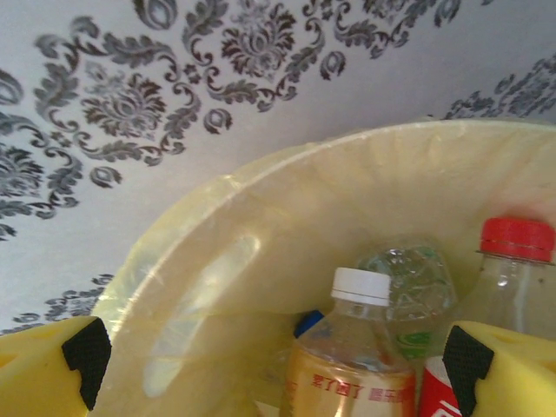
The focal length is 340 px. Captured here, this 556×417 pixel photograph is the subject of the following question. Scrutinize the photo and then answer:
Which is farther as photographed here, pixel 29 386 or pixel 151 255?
pixel 151 255

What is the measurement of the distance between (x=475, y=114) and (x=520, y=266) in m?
0.124

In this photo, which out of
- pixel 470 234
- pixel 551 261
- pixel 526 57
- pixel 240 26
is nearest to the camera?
pixel 240 26

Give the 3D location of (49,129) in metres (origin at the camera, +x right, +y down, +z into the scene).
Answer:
(-0.089, -0.033, 0.136)

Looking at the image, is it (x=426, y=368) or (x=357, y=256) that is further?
(x=357, y=256)

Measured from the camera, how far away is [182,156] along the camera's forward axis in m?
0.171

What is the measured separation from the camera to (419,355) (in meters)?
0.183

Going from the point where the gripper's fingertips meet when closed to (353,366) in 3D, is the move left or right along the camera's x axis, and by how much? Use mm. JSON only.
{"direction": "right", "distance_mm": 37}

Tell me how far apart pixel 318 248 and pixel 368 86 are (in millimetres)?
95

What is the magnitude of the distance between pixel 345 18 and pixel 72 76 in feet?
0.362

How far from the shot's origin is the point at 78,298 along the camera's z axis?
0.239 metres

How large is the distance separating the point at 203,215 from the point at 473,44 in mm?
172

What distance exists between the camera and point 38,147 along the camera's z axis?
0.460 ft

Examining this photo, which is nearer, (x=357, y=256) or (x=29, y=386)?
(x=29, y=386)

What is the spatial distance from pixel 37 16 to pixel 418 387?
227 mm

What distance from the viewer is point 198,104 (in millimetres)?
150

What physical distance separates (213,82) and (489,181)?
13.4cm

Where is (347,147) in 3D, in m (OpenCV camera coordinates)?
(0.033, -0.028, 0.152)

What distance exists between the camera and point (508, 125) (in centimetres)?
13.4

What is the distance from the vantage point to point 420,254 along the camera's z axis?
211 millimetres

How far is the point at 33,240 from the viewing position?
0.181 meters

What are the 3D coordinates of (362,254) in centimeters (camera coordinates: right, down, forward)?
(5.9, 2.9, 22.5)

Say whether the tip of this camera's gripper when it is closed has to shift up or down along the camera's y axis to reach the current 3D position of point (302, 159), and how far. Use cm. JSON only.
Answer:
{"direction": "up", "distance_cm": 5.7}

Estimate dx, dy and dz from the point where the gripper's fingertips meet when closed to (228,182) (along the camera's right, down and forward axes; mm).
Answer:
(-21, -48, 62)

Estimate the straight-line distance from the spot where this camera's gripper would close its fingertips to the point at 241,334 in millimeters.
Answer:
123

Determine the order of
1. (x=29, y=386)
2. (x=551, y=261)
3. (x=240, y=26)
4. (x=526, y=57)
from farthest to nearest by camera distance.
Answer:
(x=526, y=57), (x=551, y=261), (x=240, y=26), (x=29, y=386)

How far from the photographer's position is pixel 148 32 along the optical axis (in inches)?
4.74
